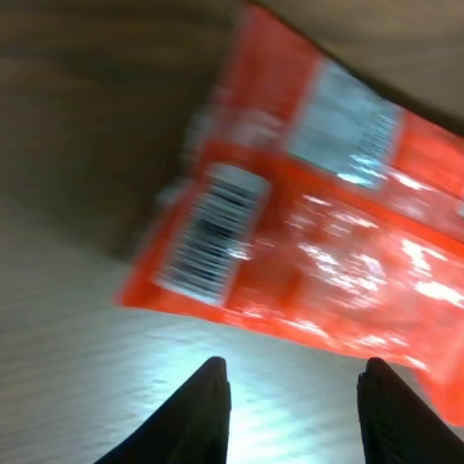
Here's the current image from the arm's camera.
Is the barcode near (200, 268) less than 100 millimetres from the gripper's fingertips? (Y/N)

Y

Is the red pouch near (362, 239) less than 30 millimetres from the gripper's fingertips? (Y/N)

N

